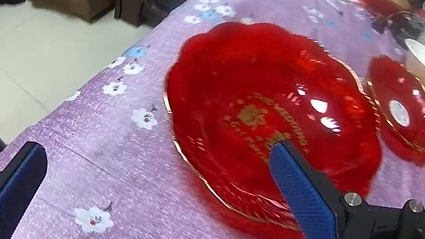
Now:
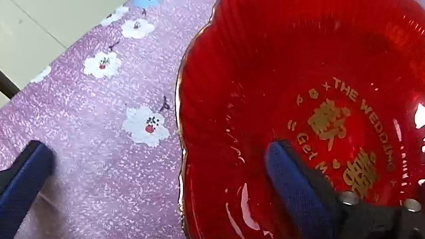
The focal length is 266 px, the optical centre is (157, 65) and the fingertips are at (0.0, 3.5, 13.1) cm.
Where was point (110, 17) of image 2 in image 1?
[114, 63]
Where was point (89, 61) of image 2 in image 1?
[106, 87]
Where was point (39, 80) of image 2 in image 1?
[72, 99]
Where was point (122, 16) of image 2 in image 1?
[122, 62]
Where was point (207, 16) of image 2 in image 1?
[174, 61]
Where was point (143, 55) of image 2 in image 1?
[138, 83]
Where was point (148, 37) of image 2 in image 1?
[140, 73]
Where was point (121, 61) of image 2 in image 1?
[126, 86]
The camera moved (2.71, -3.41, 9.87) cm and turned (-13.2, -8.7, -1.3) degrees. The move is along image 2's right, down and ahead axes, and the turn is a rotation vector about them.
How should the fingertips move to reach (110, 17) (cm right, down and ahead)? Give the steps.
Same point in image 1: (114, 63)
Lens distortion: small
Corrected for the turn = (114, 63) rotated by (13.2, 8.7, 1.3) degrees = (155, 0)
Disparity in x = 155 - 110 = 45 px
Pixels from centre = 155 - 157 = -2 px
Depth = (focal length · move right - pixels from centre · move ahead) / disparity = (266 · 2.71 - (-2) · 9.87) / 45 = (720.86 - (-19.74)) / 45 = 740.6 / 45 = 16.5 cm
Right of the camera = (x - centre x) · depth / focal length = (110 - 157) · 16.5 / 266 = -2.9 cm
Down from the camera = (y - centre y) · depth / focal length = (17 - 65) · 16.5 / 266 = -3.0 cm
Offset = (right, down, depth) - fingertips = (-2.9, -3.0, 16.5) - (0.0, 3.5, 13.1) = (-2.9, -6.5, 3.4) cm
Between the fingers? no
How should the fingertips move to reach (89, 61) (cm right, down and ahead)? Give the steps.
Same point in image 1: (106, 87)
Lens distortion: small
Corrected for the turn = (106, 87) rotated by (13.2, 8.7, 1.3) degrees = (147, 25)
Disparity in x = 147 - 89 = 58 px
Pixels from centre = 147 - 157 = -10 px
Depth = (focal length · move right - pixels from centre · move ahead) / disparity = (266 · 2.71 - (-10) · 9.87) / 58 = (720.86 - (-98.7)) / 58 = 819.56 / 58 = 14.1 cm
Right of the camera = (x - centre x) · depth / focal length = (89 - 157) · 14.1 / 266 = -3.6 cm
Down from the camera = (y - centre y) · depth / focal length = (61 - 65) · 14.1 / 266 = -0.2 cm
Offset = (right, down, depth) - fingertips = (-3.6, -0.2, 14.1) - (0.0, 3.5, 13.1) = (-3.6, -3.7, 1.0) cm
Between the fingers? no
